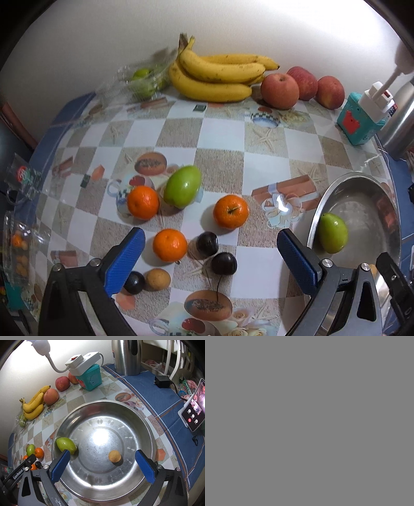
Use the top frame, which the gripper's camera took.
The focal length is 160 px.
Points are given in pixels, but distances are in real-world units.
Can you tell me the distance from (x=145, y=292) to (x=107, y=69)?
1.874 feet

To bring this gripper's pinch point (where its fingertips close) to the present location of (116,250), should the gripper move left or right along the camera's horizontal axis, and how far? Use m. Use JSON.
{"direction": "left", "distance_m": 0.053}

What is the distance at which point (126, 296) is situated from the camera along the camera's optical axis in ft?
0.47

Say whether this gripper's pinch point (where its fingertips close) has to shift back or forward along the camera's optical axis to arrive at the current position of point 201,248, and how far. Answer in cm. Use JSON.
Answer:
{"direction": "forward", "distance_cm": 2.2}

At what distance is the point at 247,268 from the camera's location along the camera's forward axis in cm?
15.5

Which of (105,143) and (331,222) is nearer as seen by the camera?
(331,222)

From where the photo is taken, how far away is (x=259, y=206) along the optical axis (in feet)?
0.60

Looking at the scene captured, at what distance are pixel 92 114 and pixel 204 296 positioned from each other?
1.525 ft

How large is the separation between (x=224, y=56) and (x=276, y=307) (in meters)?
0.41

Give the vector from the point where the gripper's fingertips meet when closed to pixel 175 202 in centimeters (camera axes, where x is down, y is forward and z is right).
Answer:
(-1.4, 3.5, -3.6)

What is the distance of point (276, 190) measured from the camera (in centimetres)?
19.0

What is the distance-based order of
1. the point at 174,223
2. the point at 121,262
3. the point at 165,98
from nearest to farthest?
the point at 121,262, the point at 174,223, the point at 165,98

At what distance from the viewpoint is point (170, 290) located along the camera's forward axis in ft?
0.48

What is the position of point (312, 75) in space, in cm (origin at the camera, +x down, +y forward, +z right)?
(-22.8, 23.0, 21.9)

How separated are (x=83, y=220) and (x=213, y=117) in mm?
274

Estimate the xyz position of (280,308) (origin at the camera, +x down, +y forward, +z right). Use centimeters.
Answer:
(14.7, 12.7, 8.2)

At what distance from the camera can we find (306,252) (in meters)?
0.07

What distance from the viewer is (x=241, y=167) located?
20.6 cm

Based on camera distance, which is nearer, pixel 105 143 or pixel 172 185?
pixel 172 185

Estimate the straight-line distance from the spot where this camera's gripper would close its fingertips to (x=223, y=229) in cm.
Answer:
5.3

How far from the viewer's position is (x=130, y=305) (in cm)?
13.5

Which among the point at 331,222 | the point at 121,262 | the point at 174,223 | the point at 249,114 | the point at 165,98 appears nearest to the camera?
the point at 121,262

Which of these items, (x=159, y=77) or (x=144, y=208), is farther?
(x=159, y=77)

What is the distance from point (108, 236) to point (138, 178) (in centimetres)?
9.5

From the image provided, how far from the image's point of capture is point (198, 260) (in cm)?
16.3

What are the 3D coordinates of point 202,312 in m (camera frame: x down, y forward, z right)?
(0.146, 0.134, -0.008)

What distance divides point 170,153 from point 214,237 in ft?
0.44
